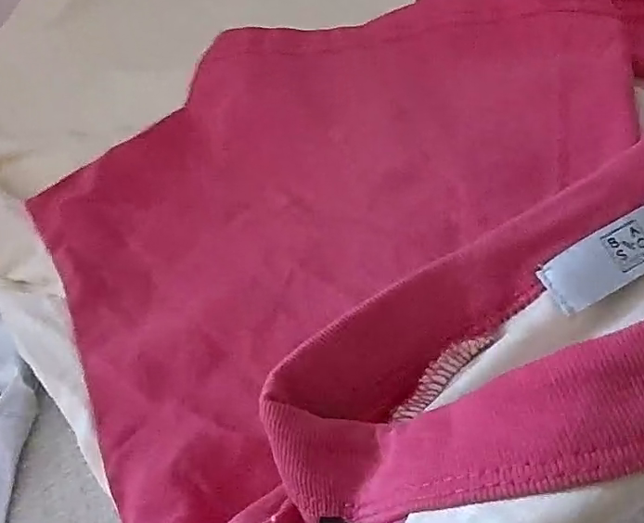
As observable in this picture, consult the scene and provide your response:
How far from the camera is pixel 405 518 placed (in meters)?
0.092

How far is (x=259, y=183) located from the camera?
20.0 centimetres

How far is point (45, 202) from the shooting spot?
21.7 cm

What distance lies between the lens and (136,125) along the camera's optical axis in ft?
0.879

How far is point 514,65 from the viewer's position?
179 millimetres

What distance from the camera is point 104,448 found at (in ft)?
0.495

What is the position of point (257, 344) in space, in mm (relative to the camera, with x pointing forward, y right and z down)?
(160, -18, 23)

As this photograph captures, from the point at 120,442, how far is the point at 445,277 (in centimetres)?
10.1

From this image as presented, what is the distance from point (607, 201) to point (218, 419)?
115 millimetres

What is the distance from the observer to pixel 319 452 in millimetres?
108

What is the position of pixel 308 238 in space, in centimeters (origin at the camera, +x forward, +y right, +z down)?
(17.8, -0.4, -0.7)

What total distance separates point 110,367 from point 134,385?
0.012 metres

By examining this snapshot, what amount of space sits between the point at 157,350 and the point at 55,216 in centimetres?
8.4

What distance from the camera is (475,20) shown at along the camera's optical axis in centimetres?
19.4

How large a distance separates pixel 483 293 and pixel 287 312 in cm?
6.1

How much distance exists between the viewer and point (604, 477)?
0.255ft

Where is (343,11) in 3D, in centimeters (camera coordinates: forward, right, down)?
(25.2, 0.8, -11.9)

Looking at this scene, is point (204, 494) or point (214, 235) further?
point (214, 235)

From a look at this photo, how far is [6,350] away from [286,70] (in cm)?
16.2
